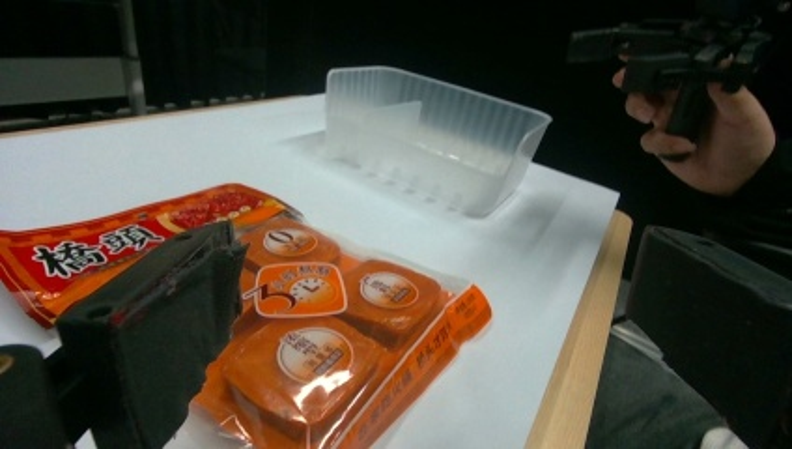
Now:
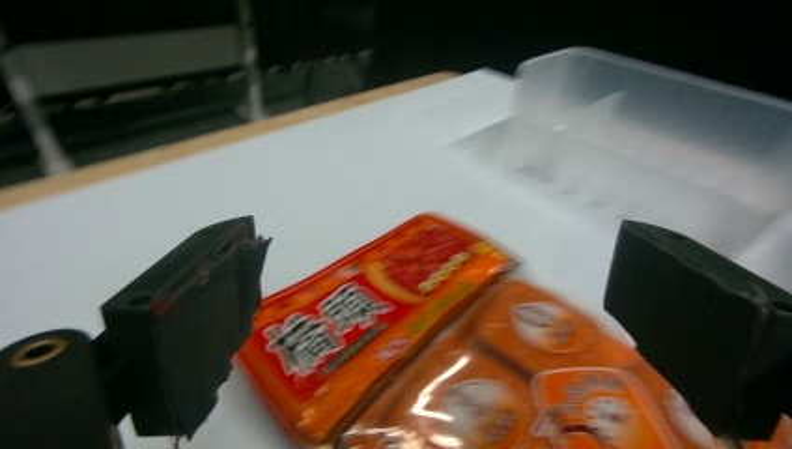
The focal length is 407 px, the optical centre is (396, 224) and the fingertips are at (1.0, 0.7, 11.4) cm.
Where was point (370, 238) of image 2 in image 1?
[171, 197]
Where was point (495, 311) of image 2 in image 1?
[252, 234]
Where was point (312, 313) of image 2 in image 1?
[90, 241]
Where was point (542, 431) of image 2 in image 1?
[250, 296]
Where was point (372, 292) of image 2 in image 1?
[156, 229]
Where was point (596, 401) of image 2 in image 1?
[305, 280]
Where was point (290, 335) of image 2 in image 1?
[61, 253]
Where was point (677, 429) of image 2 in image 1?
[359, 293]
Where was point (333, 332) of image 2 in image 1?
[107, 252]
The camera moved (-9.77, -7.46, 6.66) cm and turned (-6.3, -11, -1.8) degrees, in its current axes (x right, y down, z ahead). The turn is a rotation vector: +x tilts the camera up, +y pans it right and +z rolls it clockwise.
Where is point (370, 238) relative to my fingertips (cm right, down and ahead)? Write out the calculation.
Same point in image 1: (171, 197)
Lens distortion: small
Without the rotation = (171, 197) rotated by (6.3, 11, 1.8) degrees = (264, 150)
Parallax in x = 264 - 370 = -106 px
Pixels from centre = 264 - 396 = -132 px
Depth = (focal length × move right - pixels from centre × move ahead) / parallax = (407 × (-9.77) - (-132) × 6.66) / (-106) = (-3976.39 - (-879.12)) / (-106) = -3097.27 / (-106) = 29.2 cm
Right of the camera = (x - centre x) × depth / focal length = (370 - 396) × 29.2 / 407 = -1.9 cm
Down from the camera = (y - centre y) × depth / focal length = (238 - 224) × 29.2 / 407 = 1.0 cm
Offset = (right, down, depth) - fingertips = (-1.9, 1.0, 29.2) - (1.0, 0.7, 11.4) = (-2.9, 0.3, 17.8) cm
Between the fingers? no
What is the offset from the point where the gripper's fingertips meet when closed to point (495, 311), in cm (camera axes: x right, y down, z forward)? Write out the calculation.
Same point in image 1: (252, 234)
Lens distortion: small
Without the rotation = (252, 234) rotated by (6.3, 11, 1.8) degrees = (335, 186)
Parallax in x = 335 - 495 = -160 px
Pixels from centre = 335 - 396 = -61 px
Depth = (focal length × move right - pixels from centre × move ahead) / parallax = (407 × (-9.77) - (-61) × 6.66) / (-160) = (-3976.39 - (-406.26)) / (-160) = -3570.13 / (-160) = 22.3 cm
Right of the camera = (x - centre x) × depth / focal length = (495 - 396) × 22.3 / 407 = 5.4 cm
Down from the camera = (y - centre y) × depth / focal length = (311 - 224) × 22.3 / 407 = 4.8 cm
Offset = (right, down, depth) - fingertips = (5.4, 4.8, 22.3) - (1.0, 0.7, 11.4) = (4.4, 4.1, 10.9) cm
Between the fingers? no
